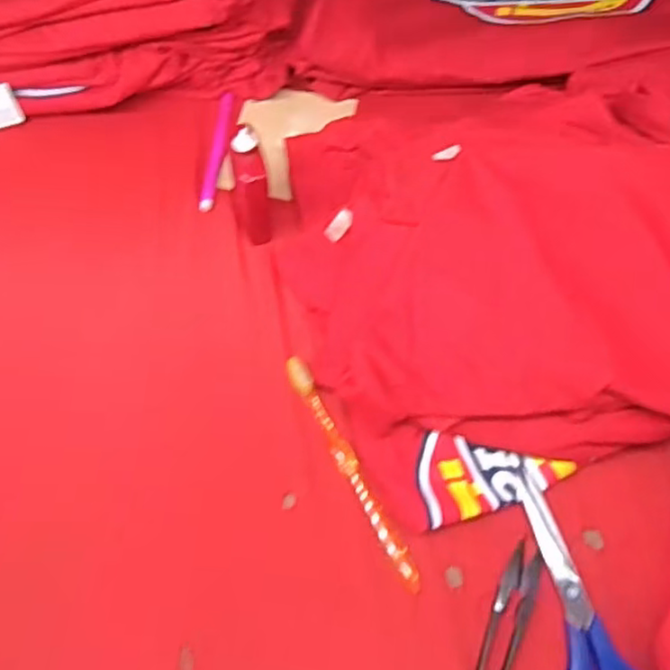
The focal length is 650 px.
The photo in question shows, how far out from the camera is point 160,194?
0.571 m

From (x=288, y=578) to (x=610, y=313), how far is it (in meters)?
0.278

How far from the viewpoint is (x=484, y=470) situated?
1.610 feet

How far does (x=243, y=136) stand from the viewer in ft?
1.515

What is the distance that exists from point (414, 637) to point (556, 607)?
0.305ft

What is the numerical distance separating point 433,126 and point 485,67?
10.9 centimetres

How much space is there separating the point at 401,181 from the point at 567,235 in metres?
0.116

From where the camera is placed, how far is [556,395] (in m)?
0.456

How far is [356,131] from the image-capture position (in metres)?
0.546

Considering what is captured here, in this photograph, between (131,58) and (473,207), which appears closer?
(473,207)

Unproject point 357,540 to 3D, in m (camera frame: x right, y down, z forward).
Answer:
(0.010, 0.138, 0.474)

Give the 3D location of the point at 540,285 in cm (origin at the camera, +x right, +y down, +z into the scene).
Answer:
(13.3, -3.7, 45.7)

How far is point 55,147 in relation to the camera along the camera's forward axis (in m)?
0.589

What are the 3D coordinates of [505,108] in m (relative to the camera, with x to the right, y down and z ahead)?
(0.143, -0.200, 0.572)

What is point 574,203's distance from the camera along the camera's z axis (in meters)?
0.462

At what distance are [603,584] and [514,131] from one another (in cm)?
33.2

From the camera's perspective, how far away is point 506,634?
46.2 centimetres

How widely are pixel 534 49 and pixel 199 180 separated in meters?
0.332

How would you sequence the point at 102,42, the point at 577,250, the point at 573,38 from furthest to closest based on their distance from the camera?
1. the point at 573,38
2. the point at 102,42
3. the point at 577,250

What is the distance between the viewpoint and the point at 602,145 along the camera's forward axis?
48.8 cm

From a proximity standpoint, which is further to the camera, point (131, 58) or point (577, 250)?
point (131, 58)

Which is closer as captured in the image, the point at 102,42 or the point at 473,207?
the point at 473,207

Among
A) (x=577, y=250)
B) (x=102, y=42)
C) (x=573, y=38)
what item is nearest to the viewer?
(x=577, y=250)
